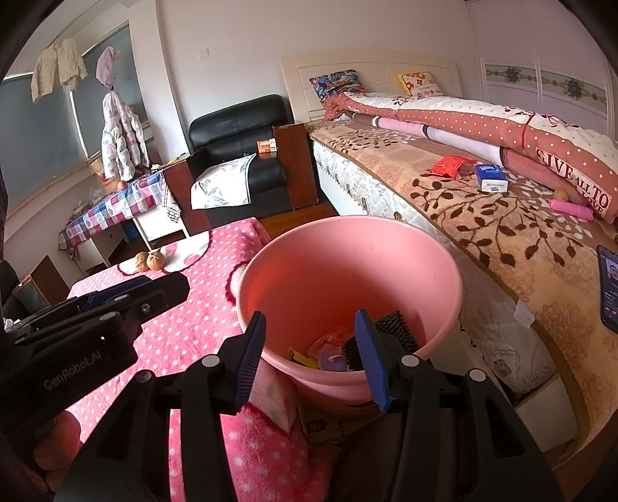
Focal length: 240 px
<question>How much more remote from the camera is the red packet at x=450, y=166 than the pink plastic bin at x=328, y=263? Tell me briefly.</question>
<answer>The red packet at x=450, y=166 sits 50 mm further back.</answer>
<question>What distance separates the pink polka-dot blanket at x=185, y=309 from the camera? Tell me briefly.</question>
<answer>That's 274 mm.</answer>
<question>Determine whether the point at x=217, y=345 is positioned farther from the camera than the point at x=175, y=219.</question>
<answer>Nope.</answer>
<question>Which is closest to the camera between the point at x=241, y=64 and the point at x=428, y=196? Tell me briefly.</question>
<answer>The point at x=428, y=196 is closest.</answer>
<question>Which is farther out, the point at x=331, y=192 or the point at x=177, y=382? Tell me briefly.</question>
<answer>The point at x=331, y=192 is the more distant one.</answer>
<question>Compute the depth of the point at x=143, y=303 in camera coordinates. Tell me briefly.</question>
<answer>Roughly 94 mm.</answer>
